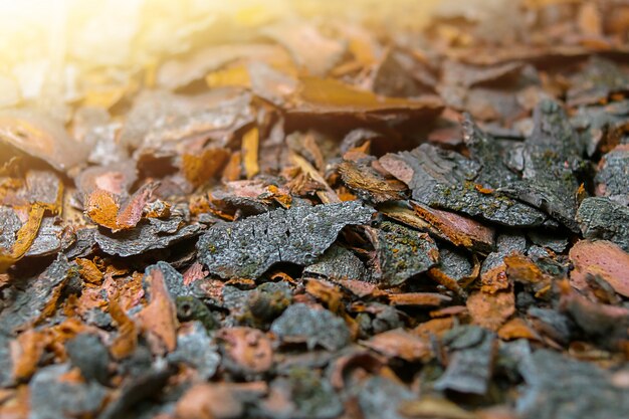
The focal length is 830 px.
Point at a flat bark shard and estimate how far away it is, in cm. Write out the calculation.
Location: (275, 237)
Endpoints: (199, 257), (374, 211)
Size in the image = sqrt((374 - 199)^2 + (257 - 211)^2) = 181 px
Real size ≈ 6.2 cm
Distance = focal length * real size / size in the image = 830 * 6.2 / 181 = 28.4 cm
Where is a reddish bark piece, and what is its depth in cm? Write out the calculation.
Location: (159, 313)
Endpoints: (154, 268), (163, 351)
Size in the image = sqrt((163 - 154)^2 + (351 - 268)^2) = 83 px
Real size ≈ 2.6 cm
Distance = focal length * real size / size in the image = 830 * 2.6 / 83 = 26.0 cm
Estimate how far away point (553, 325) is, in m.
0.25
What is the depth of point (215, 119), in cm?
35.5
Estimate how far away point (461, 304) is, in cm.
27.1
